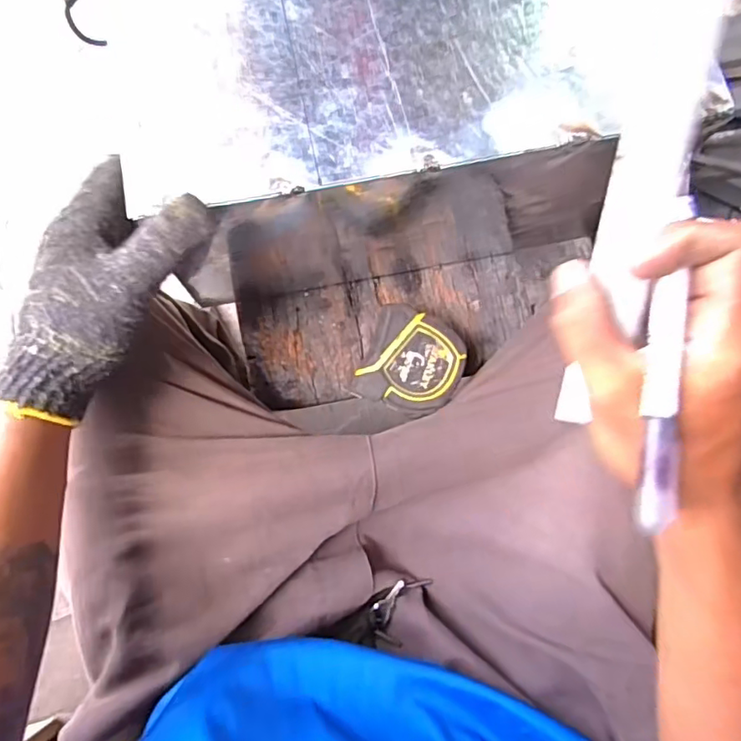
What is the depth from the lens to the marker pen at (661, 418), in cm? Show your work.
Opposite edges: (669, 275), (654, 534)
Real span across the line of sight ≈ 10.6 cm
Span in the image = √((669 - 654)² + (534 - 275)²) = 259 px
Focal length ≈ 560 px
Depth = focal length × real span / span in the image = 560 × 10.6 / 259 = 22.9 cm
